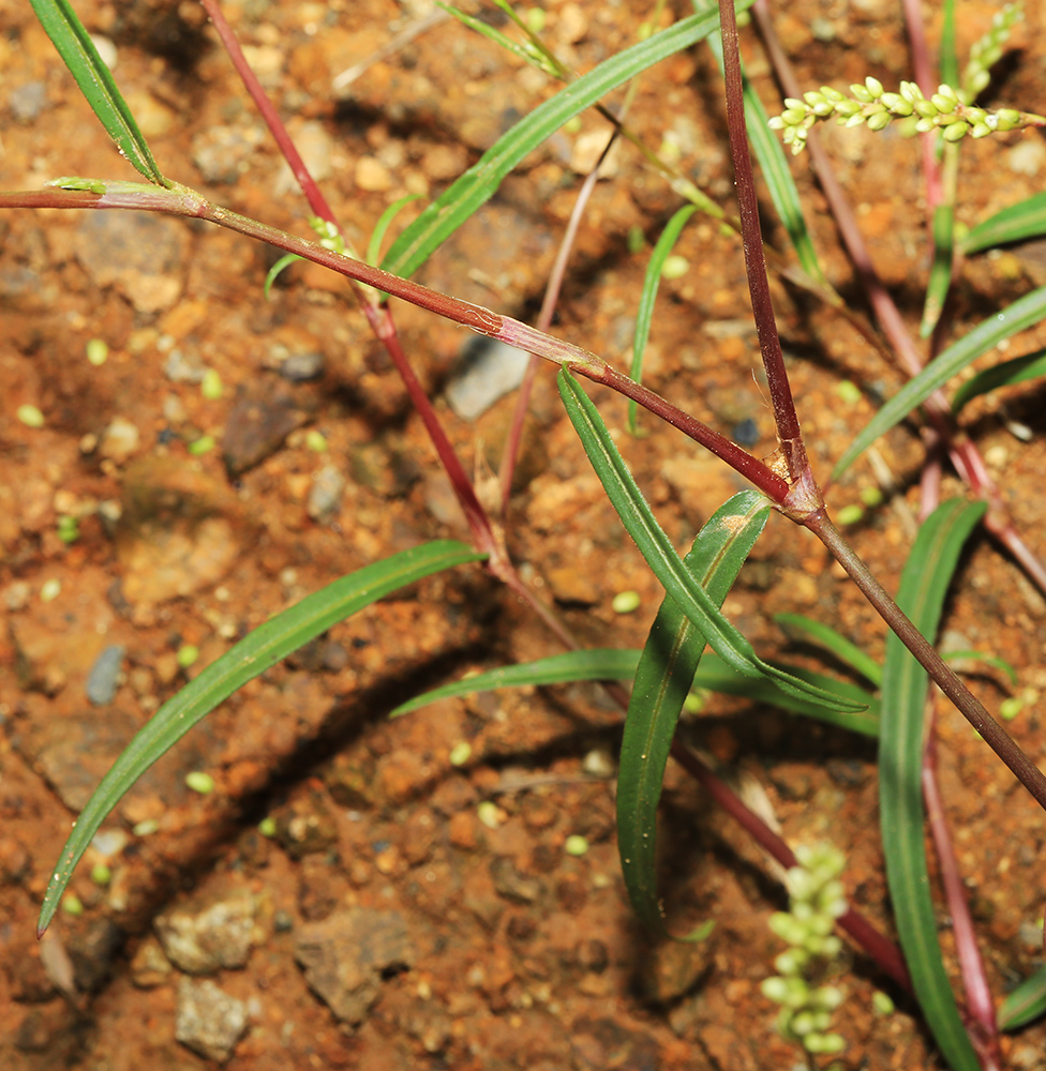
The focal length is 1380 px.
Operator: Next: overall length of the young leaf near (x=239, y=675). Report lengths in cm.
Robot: About 5 cm.
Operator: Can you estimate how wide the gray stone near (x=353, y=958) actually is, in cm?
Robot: About 1 cm.
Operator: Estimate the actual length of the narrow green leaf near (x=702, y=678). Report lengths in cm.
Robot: About 5 cm.
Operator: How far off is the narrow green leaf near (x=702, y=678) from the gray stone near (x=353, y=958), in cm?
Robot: About 5 cm.
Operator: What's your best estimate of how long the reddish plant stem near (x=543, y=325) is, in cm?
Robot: About 4 cm.
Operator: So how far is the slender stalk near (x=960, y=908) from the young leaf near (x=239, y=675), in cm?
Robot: About 8 cm.
